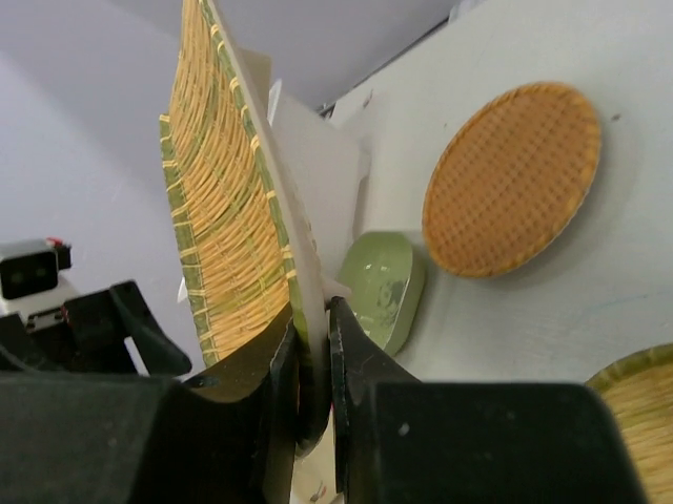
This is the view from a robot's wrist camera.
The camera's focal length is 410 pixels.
Which is nearest the camera out of the surface at x=491, y=149 and the surface at x=522, y=331?
[a] the surface at x=522, y=331 [b] the surface at x=491, y=149
Answer: [a] the surface at x=522, y=331
From the camera, how far is the surface at x=74, y=75?
[a] 77 centimeters [b] 168 centimeters [c] 35 centimeters
Answer: [a] 77 centimeters
What's the length of the vector from the surface at x=74, y=75 to the surface at x=437, y=264?
[a] 79 centimeters [b] 127 centimeters
Answer: [a] 79 centimeters
Please tell me the depth of the surface at x=337, y=161 as seen from the camera.
[a] 58 centimeters [b] 18 centimeters [c] 33 centimeters
Answer: [a] 58 centimeters
What is the Euclidean distance between the surface at x=337, y=161 and the surface at x=360, y=168?
[a] 20 centimeters [b] 5 centimeters [c] 10 centimeters [d] 2 centimeters
Answer: [b] 5 centimeters
What's the z-distance of the surface at x=437, y=264 from the camera?
[a] 38 centimeters [b] 18 centimeters
Answer: [a] 38 centimeters
Not the pixel distance, the real one: how far is the surface at x=491, y=149 from the surface at x=522, y=331?
[a] 17 centimeters [b] 35 centimeters [c] 25 centimeters
Answer: [a] 17 centimeters
